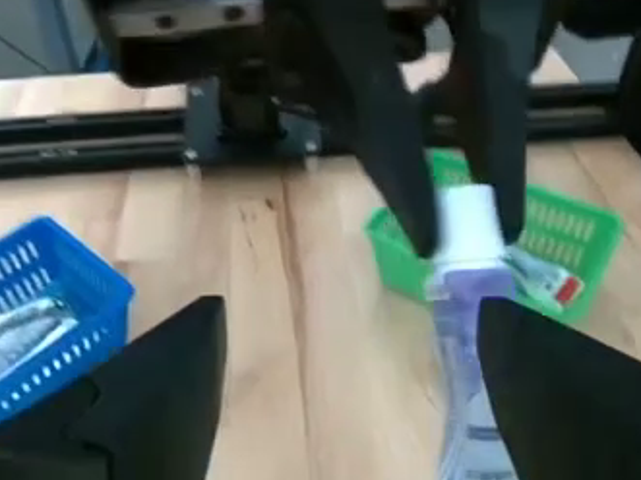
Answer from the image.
How much should the end effector move right or left, up or down, and forward or back to get to the tube at (x=467, y=428)?
(A) 2.5 centimeters left, 3.1 centimeters down and 1.3 centimeters forward
(B) 2.5 centimeters left, 3.1 centimeters up and 1.3 centimeters forward
(C) 2.5 centimeters right, 3.1 centimeters up and 1.3 centimeters forward
(D) 2.5 centimeters right, 3.1 centimeters down and 1.3 centimeters forward
D
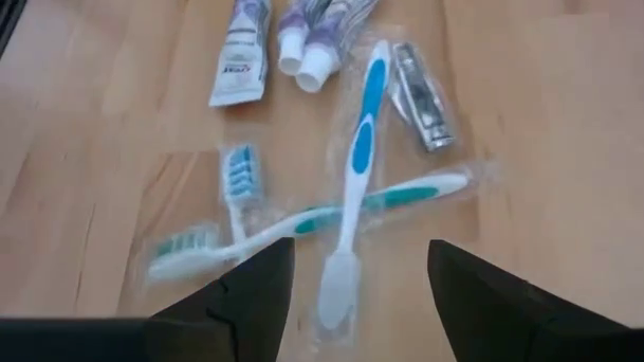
How much should the end effector move right or left, up or down, and forward or back to get to the nail clipper at (x=422, y=105)?
(A) 3.6 centimeters left, 3.5 centimeters up and 9.5 centimeters forward
(B) 3.6 centimeters right, 3.5 centimeters up and 9.5 centimeters forward
(C) 3.6 centimeters right, 3.5 centimeters down and 9.5 centimeters forward
(D) 3.6 centimeters left, 3.5 centimeters down and 9.5 centimeters forward
B
